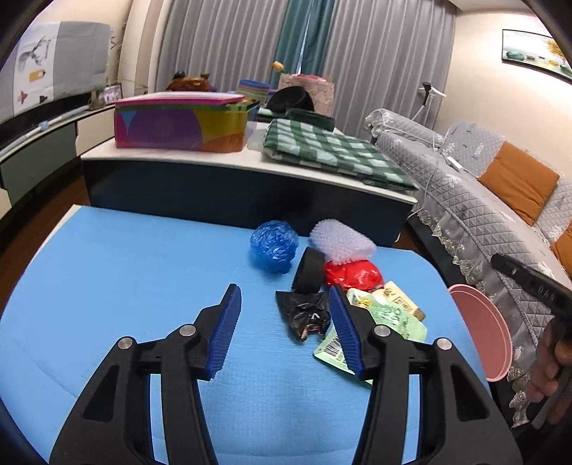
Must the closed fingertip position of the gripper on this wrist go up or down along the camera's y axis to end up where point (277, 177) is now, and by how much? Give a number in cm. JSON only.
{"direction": "up", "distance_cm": 11.0}

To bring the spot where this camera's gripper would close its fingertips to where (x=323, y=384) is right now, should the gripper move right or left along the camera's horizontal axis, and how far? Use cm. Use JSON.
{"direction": "right", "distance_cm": 3.6}

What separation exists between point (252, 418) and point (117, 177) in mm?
377

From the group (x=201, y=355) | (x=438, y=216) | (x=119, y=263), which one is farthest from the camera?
(x=438, y=216)

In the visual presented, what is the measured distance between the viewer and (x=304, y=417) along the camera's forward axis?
0.466 feet

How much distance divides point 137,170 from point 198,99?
0.14 m

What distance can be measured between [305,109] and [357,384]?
69.4 centimetres

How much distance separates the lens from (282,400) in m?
0.15

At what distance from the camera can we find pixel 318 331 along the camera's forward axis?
0.21 meters

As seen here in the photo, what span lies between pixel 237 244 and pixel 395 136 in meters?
1.52

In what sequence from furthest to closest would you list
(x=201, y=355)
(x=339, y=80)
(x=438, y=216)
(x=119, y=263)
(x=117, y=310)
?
(x=339, y=80) → (x=438, y=216) → (x=119, y=263) → (x=117, y=310) → (x=201, y=355)

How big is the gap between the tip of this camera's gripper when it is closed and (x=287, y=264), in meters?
0.16

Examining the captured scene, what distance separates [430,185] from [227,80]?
6.105 ft

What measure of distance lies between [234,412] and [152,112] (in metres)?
0.39

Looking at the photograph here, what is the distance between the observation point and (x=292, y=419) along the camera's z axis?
0.14 m

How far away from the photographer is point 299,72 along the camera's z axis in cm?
163.2

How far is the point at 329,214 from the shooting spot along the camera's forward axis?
32.6 centimetres

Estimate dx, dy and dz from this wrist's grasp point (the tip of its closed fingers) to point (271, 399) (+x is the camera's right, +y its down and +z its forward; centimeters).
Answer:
(-1.3, 11.2, 2.3)

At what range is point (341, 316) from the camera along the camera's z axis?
0.09 meters

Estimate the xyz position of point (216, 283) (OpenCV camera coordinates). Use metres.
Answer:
(-0.082, 0.059, 0.245)

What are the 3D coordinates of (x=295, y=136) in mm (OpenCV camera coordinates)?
(18, -186, 393)

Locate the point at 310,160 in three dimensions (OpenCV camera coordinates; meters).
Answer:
(0.034, -0.105, 0.302)

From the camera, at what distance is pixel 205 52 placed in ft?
4.64

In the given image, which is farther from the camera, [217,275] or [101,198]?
[101,198]

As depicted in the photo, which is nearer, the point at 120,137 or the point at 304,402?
the point at 304,402

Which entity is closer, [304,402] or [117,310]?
[304,402]

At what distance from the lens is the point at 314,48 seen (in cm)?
144.5
